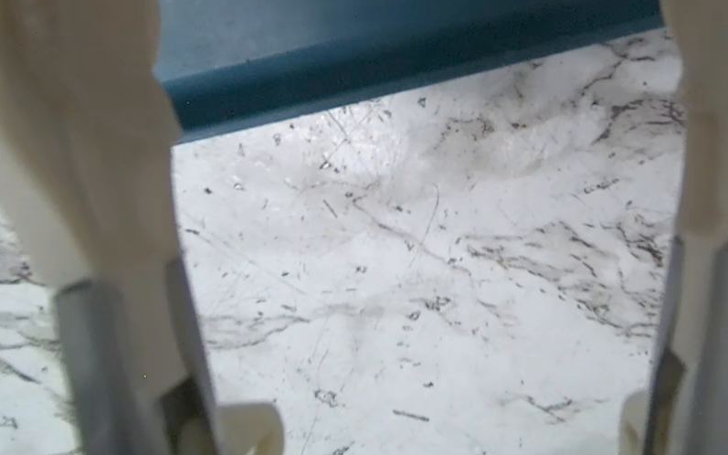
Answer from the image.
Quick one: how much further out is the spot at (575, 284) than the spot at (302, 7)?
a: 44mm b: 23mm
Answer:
a
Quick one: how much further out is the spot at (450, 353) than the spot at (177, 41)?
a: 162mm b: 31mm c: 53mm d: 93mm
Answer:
c
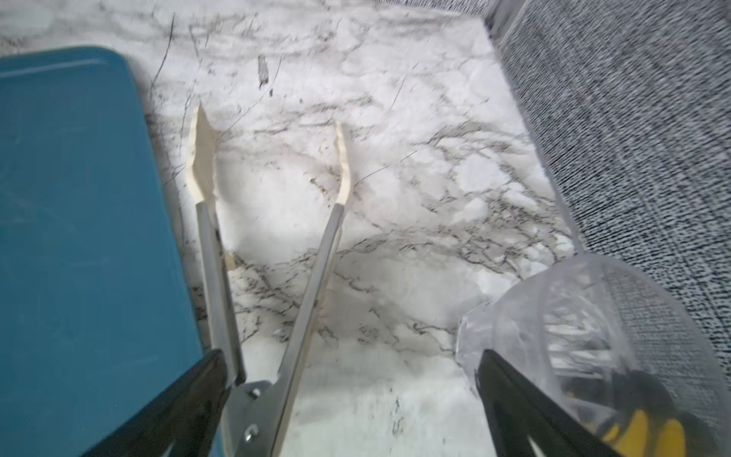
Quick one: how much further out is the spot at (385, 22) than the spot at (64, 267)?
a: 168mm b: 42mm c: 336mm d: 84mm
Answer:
a
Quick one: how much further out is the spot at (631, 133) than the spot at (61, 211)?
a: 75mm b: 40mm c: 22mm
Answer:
a
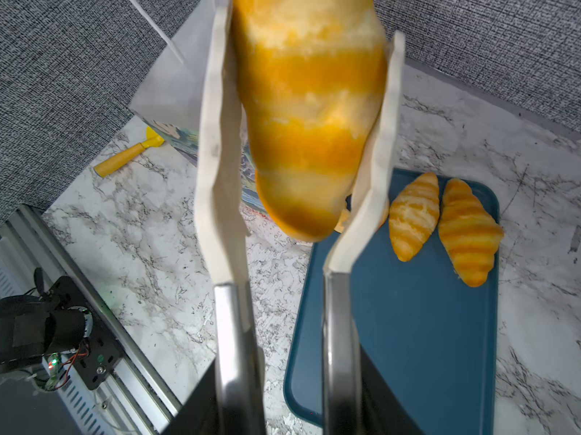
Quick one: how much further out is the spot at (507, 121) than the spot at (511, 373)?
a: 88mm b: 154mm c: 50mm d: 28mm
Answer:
a
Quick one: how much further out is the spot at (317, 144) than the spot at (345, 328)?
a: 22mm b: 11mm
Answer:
a
